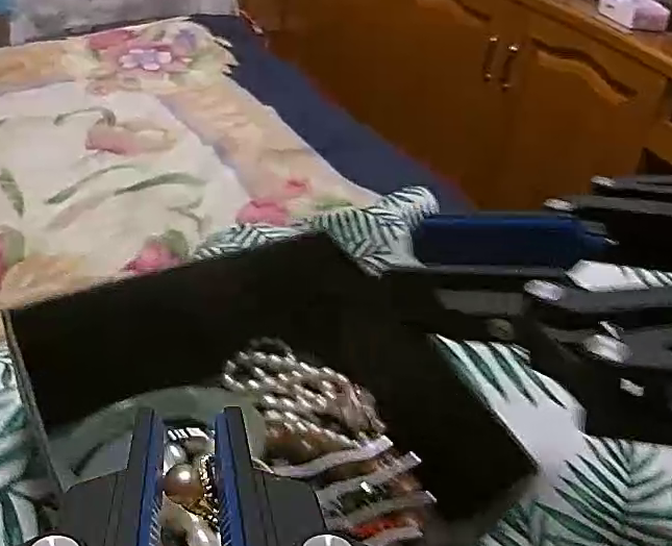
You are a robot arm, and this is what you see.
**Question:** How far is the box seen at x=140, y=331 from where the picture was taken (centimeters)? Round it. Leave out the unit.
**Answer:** 22

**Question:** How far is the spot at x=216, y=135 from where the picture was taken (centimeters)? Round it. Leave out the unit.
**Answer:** 100

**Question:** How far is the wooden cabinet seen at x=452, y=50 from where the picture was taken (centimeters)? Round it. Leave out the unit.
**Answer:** 147

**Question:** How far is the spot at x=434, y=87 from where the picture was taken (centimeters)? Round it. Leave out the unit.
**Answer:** 155

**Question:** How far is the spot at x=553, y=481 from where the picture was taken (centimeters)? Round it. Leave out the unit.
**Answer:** 25

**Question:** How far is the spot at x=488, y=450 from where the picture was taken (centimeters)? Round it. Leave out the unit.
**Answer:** 20

